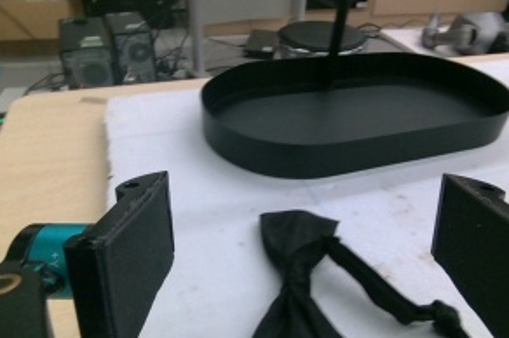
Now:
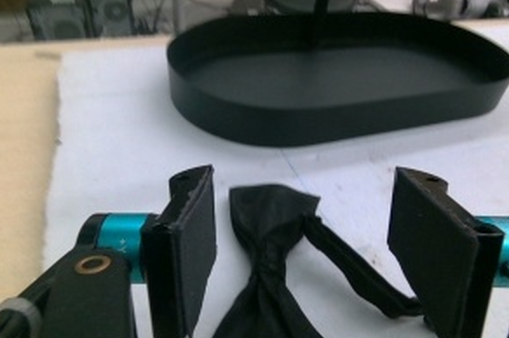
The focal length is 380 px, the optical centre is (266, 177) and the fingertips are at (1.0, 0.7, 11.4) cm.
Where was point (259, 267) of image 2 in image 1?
[288, 280]
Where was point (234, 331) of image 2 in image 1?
[269, 333]
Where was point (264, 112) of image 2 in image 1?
[287, 148]
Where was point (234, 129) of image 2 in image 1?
[260, 163]
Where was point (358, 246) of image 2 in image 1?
[373, 263]
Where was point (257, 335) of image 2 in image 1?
[289, 335]
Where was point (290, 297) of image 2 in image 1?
[315, 305]
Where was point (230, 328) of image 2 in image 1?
[266, 330]
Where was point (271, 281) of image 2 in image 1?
[299, 291]
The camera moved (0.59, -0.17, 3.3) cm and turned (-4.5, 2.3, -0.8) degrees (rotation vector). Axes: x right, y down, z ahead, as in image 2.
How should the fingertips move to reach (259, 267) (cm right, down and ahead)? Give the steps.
Same point in image 1: (288, 280)
Lens distortion: small
Without the rotation = (288, 280) rotated by (4.5, -2.3, 0.8) degrees = (271, 249)
Disparity in y = 249 − 267 = -18 px
Pixels from centre = 249 − 177 = 72 px
Depth = (focal length × move down − pixels from centre × move ahead) ÷ disparity = (380 × (-0.17) − 72 × 3.3) ÷ (-18) = (-64.6 − 237.6) ÷ (-18) = -302.2 ÷ (-18) = 16.8 cm
Right of the camera = (x − centre x) × depth ÷ focal length = (259 − 266) × 16.8 ÷ 380 = -0.3 cm
Down from the camera = (y − centre y) × depth ÷ focal length = (267 − 177) × 16.8 ÷ 380 = 4.0 cm
Offset = (right, down, depth) − fingertips = (-0.3, 4.0, 16.8) − (1.0, 0.7, 11.4) = (-1.3, 3.3, 5.4) cm
Between the fingers? no
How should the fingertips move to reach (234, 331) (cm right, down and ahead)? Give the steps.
Same point in image 1: (269, 333)
Lens distortion: small
Without the rotation = (269, 333) rotated by (4.5, -2.3, 0.8) degrees = (252, 299)
Disparity in y = 299 − 331 = -32 px
Pixels from centre = 299 − 177 = 122 px
Depth = (focal length × move down − pixels from centre × move ahead) ÷ disparity = (380 × (-0.17) − 122 × 3.3) ÷ (-32) = (-64.6 − 402.6) ÷ (-32) = -467.2 ÷ (-32) = 14.6 cm
Right of the camera = (x − centre x) × depth ÷ focal length = (234 − 266) × 14.6 ÷ 380 = -1.2 cm
Down from the camera = (y − centre y) × depth ÷ focal length = (331 − 177) × 14.6 ÷ 380 = 5.9 cm
Offset = (right, down, depth) − fingertips = (-1.2, 5.9, 14.6) − (1.0, 0.7, 11.4) = (-2.2, 5.2, 3.2) cm
Between the fingers? no
